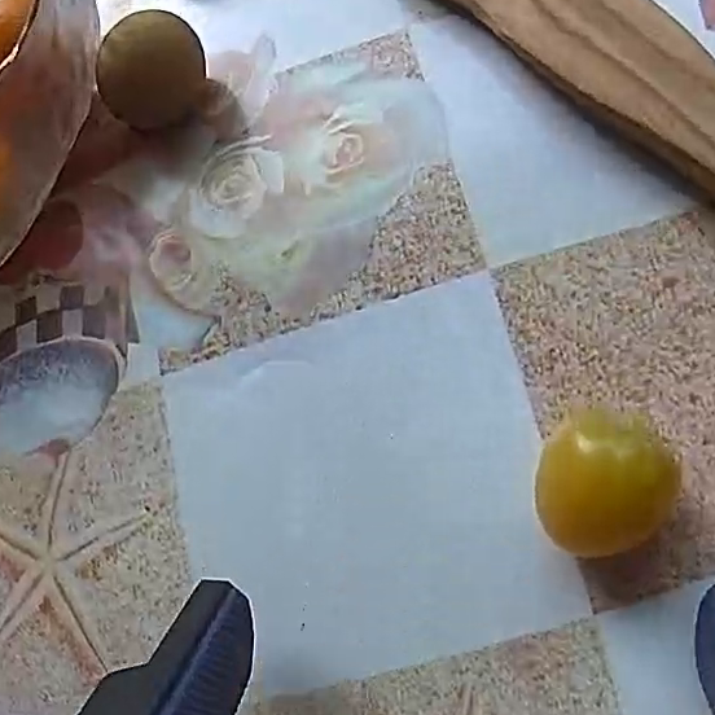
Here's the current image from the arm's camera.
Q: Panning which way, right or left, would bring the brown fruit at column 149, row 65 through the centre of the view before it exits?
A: Left.
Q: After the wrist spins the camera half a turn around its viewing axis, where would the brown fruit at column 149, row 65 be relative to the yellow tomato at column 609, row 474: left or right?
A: Right.
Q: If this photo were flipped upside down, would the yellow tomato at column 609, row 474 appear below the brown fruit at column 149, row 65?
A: No.
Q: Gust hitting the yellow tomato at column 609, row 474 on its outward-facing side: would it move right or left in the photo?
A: Left.
